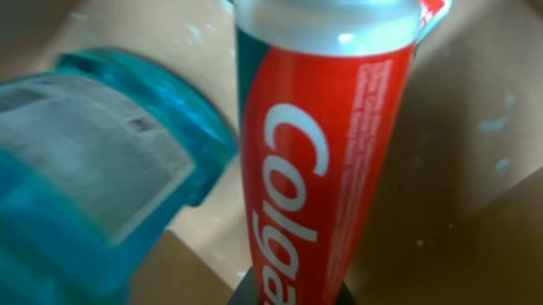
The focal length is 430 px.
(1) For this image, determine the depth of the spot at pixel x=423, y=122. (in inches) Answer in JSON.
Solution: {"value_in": 6.7}
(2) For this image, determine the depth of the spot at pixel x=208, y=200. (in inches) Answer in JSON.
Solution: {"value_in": 8.0}
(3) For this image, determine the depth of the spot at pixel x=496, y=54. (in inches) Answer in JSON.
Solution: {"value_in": 6.2}
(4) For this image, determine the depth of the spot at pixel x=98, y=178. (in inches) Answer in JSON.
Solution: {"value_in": 4.4}
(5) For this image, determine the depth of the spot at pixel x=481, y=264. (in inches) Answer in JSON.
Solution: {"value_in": 6.3}
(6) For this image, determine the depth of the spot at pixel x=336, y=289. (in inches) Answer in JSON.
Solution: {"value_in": 2.5}
